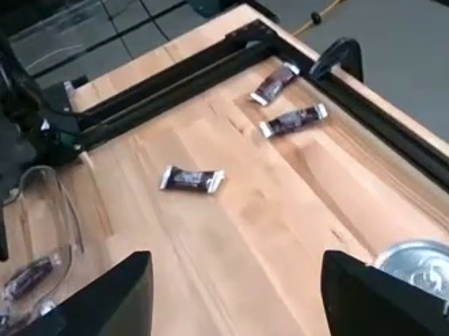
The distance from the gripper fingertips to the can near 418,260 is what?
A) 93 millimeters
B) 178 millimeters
B)
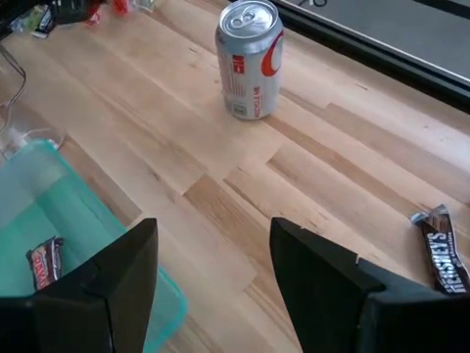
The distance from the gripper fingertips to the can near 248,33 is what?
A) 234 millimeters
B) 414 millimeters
A)
